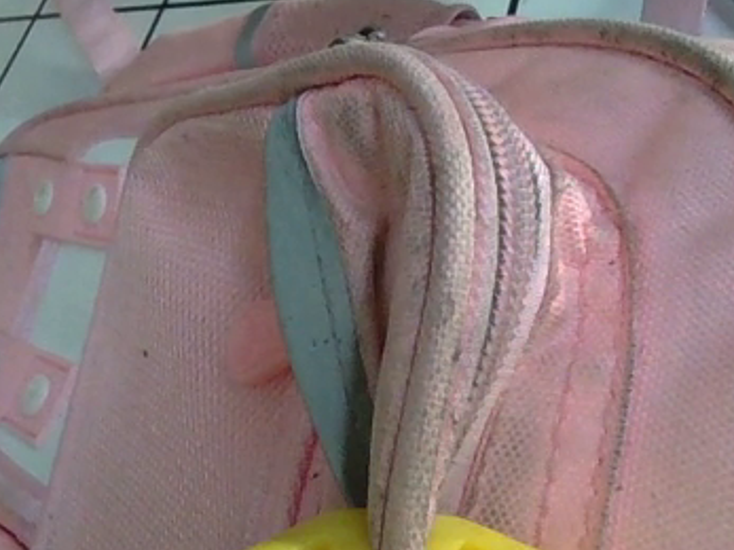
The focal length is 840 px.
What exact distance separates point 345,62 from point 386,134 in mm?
14

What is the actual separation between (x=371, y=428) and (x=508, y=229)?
2.5 cm

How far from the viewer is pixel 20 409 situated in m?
0.260

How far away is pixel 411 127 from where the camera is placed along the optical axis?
9.2 centimetres

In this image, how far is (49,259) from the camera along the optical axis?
0.282m

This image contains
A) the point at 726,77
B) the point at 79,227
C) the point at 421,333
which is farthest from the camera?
the point at 79,227

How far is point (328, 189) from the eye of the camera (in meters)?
0.099

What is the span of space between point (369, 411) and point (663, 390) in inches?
1.32

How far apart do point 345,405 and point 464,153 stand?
0.030 metres

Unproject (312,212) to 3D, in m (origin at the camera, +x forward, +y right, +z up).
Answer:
(0.099, -0.006, 0.007)

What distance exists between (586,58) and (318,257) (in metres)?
0.058

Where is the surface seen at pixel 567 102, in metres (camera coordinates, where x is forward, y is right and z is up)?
(0.123, 0.030, 0.026)

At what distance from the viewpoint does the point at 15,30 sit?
0.498 m

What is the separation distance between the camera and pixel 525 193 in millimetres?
90

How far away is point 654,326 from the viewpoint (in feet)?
0.324

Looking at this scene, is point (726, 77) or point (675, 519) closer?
point (675, 519)

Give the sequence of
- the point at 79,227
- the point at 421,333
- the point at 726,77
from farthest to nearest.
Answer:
the point at 79,227
the point at 726,77
the point at 421,333

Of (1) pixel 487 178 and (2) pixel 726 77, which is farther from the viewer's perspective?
(2) pixel 726 77

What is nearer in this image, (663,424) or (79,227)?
(663,424)

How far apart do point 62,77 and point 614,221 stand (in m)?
0.415

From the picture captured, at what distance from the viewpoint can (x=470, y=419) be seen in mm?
84

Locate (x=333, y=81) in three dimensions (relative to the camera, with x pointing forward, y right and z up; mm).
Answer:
(106, -4, 25)

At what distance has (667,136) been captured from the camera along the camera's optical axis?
0.112 meters
